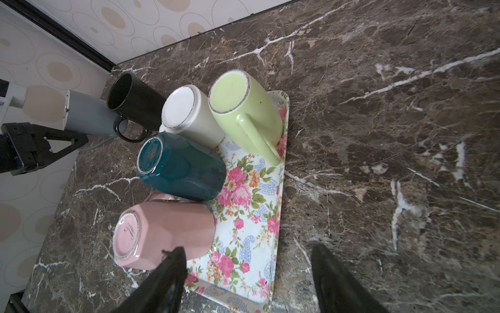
the grey mug located at (x=86, y=116) axial distance ahead of gripper - 28 centimetres.
the tray located at (x=270, y=216) separation from fingertips - 16 centimetres.
the grey mug located at (x=86, y=116) horizontal offset from tool tip - Left: 31 centimetres.
